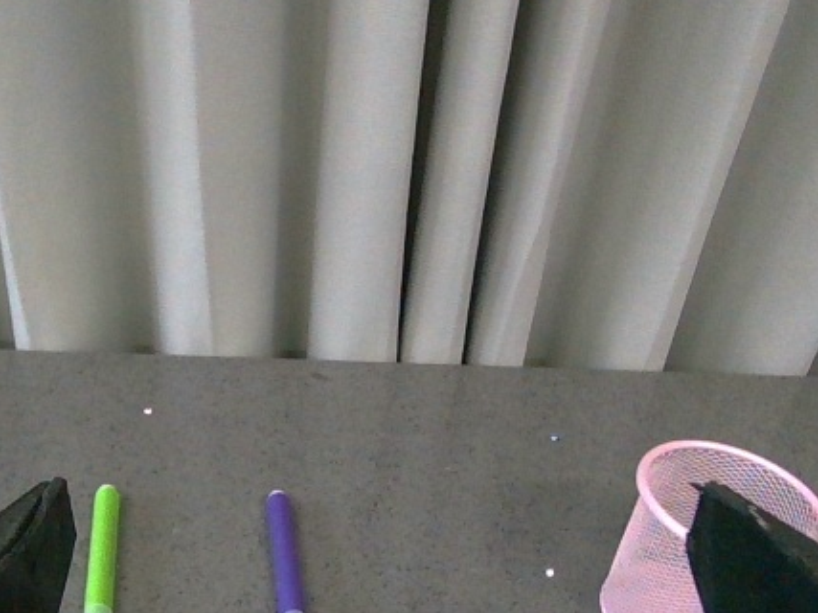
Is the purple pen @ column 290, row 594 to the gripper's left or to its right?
I'm going with left.

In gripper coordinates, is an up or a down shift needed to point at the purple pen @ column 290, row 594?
Move down.

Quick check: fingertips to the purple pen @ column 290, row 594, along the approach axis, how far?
The purple pen @ column 290, row 594: 23.0 centimetres.

